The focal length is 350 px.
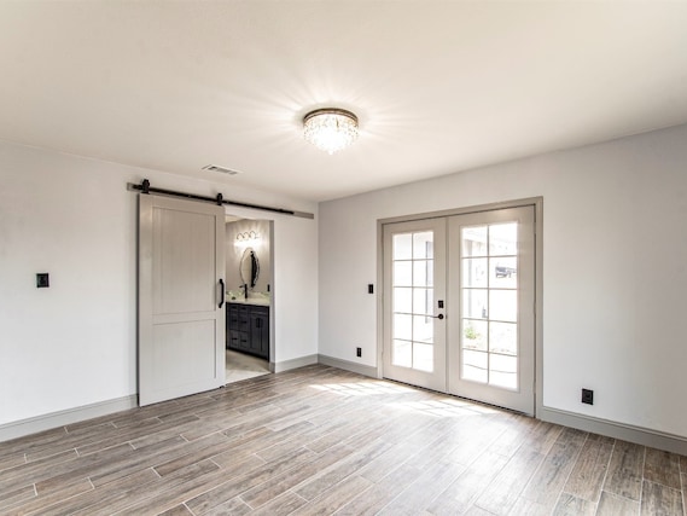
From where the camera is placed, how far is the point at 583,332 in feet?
9.98

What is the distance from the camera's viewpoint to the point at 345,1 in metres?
1.48

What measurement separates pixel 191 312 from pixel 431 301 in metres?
2.82

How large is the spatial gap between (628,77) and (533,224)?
1576 mm

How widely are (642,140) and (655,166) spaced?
231 millimetres

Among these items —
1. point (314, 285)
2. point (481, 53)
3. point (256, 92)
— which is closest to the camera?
point (481, 53)

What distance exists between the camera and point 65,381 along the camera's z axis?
3.29 metres

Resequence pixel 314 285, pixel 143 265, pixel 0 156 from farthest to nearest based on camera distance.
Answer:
pixel 314 285
pixel 143 265
pixel 0 156

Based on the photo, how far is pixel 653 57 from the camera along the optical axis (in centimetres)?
180

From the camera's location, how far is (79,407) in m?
3.35

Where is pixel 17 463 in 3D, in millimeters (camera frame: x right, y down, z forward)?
(-2393, 1509, 2648)

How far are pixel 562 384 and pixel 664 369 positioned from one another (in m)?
0.76

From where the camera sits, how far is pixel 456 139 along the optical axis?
296 centimetres

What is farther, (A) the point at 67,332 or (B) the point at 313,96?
(A) the point at 67,332

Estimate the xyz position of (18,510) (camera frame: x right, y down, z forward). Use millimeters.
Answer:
(-1917, 1492, 2129)

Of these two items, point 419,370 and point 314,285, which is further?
point 314,285

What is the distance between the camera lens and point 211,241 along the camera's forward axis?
4.30 metres

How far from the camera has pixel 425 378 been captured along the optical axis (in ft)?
13.7

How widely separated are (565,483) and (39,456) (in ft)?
12.5

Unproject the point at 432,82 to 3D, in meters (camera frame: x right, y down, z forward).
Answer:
(0.54, -1.04, 2.08)

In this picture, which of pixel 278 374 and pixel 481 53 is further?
pixel 278 374

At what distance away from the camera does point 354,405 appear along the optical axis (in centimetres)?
371

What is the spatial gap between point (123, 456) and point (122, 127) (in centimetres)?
252
